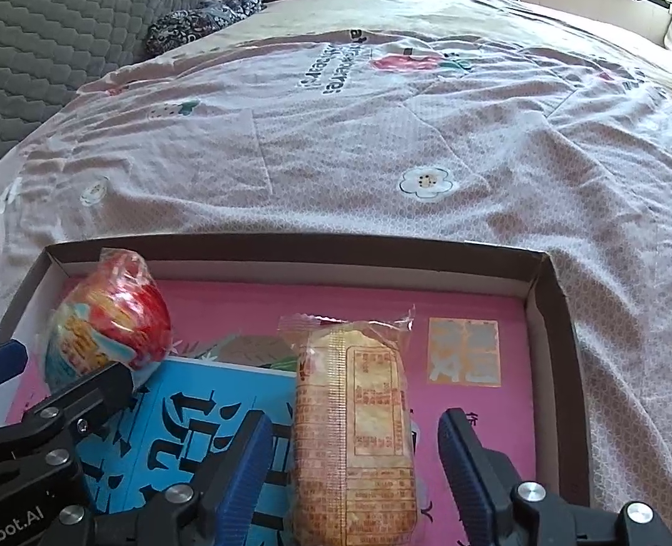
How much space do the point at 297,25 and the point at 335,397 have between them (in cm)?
80.1

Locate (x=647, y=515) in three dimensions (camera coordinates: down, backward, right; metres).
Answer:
(0.051, -0.050, 0.068)

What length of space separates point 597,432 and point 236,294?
18.4cm

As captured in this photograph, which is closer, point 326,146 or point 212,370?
point 212,370

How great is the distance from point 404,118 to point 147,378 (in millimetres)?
252

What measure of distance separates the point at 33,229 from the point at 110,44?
0.719 m

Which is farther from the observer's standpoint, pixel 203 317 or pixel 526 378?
pixel 203 317

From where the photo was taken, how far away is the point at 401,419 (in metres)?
0.120

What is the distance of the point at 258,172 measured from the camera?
0.848ft

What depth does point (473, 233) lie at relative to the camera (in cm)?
19.0

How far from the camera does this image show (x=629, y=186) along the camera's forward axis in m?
0.214

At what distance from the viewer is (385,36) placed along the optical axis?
476 mm

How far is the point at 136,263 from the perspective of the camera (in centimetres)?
16.5

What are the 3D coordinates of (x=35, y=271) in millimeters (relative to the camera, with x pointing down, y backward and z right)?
(-8, -202, -204)

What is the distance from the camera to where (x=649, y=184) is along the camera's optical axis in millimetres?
217

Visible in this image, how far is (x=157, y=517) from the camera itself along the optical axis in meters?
0.061

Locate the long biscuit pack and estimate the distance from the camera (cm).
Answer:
[355, 444], 11.3 cm

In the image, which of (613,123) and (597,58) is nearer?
(613,123)
